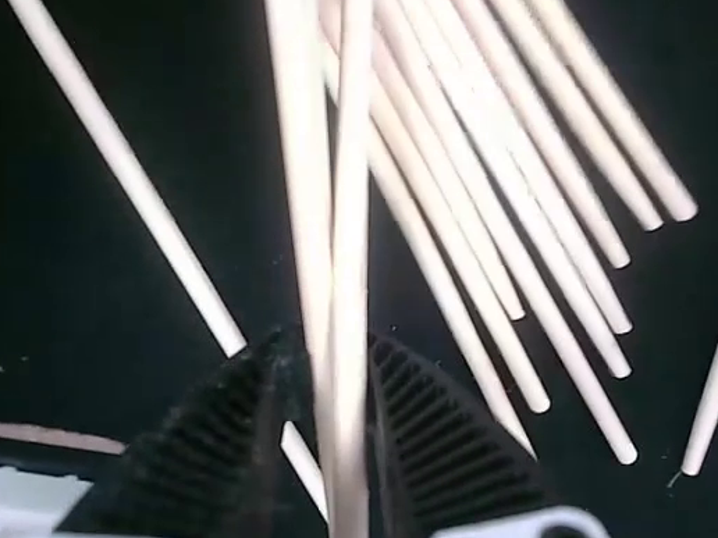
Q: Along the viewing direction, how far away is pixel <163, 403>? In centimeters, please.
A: approx. 17.1 centimeters
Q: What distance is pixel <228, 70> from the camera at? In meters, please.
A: approx. 0.144 meters
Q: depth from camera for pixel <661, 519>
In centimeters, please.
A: approx. 20.1 centimeters
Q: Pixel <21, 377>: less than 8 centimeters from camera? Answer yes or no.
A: no
